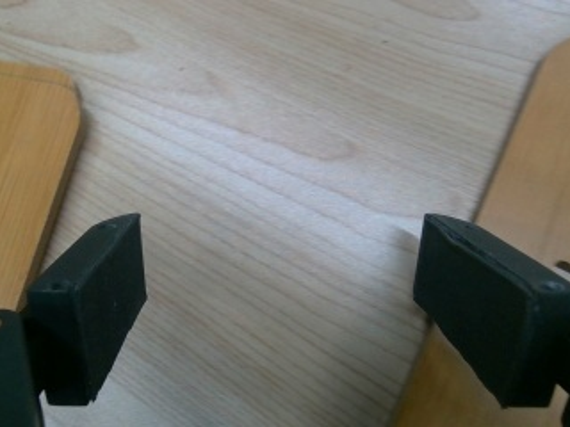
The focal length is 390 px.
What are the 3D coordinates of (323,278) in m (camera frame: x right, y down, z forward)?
(0.011, 0.018, 0.112)

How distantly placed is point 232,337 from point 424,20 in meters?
0.114

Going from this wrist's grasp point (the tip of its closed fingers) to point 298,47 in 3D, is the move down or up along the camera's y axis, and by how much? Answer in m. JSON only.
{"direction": "up", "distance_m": 0.061}

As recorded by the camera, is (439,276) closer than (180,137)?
Yes

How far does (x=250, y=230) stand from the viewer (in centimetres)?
11.5

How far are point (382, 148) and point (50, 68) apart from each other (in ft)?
0.374

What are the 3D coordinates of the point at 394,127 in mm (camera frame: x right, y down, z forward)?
(32, -26, 120)

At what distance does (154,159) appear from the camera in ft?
0.397

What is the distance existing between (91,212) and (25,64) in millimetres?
60

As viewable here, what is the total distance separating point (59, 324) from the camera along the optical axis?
2.35 inches

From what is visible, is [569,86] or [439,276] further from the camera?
[569,86]

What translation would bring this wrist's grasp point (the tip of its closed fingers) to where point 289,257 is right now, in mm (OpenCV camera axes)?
(3, 6, 0)

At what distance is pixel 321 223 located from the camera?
115 mm

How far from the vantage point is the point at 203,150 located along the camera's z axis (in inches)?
4.76

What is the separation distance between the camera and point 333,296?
111 millimetres

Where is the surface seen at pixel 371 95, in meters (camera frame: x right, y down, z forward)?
(0.026, -0.036, 0.122)

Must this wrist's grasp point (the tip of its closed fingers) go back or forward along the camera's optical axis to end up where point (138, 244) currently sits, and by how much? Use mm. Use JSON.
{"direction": "back", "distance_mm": 26}

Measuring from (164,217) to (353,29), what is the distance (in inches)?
3.36

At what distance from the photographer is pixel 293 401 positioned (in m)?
0.106

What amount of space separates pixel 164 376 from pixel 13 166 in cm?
8.1

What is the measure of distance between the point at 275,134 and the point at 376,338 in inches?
2.61

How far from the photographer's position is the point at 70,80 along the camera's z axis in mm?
125

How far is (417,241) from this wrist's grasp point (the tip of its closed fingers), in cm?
3.9

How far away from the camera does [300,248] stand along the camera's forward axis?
0.373 ft

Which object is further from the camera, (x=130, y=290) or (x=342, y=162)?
(x=342, y=162)
